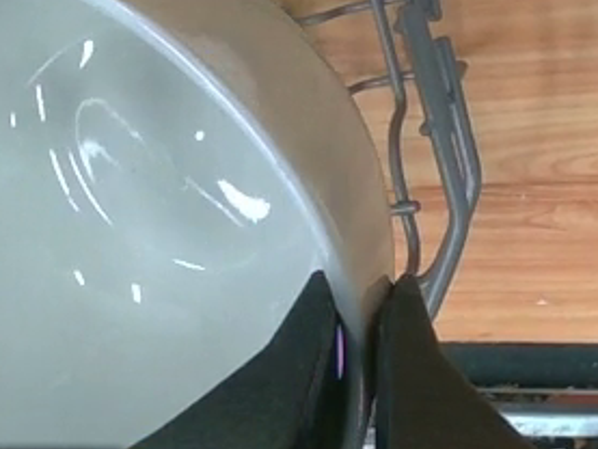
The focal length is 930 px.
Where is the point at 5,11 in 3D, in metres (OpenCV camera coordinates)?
(-0.049, -0.036, 0.162)

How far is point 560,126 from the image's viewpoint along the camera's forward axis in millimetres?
339

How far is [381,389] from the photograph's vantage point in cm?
9.7

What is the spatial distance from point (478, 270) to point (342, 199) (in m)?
0.255

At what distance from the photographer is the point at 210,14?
12.4 centimetres

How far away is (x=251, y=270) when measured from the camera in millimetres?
186

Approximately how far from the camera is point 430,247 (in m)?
0.375

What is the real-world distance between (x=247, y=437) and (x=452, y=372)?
0.089 ft

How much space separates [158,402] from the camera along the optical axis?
190 mm

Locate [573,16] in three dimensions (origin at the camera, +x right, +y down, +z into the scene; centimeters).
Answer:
(9.9, -7.5, 32.2)

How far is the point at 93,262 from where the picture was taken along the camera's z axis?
0.196 metres

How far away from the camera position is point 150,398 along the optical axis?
19.1cm

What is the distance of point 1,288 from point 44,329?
1.2cm

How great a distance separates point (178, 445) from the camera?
0.082 meters

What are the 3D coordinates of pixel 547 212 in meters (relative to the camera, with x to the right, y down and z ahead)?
(0.097, -0.005, 0.352)

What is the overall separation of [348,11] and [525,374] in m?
0.168
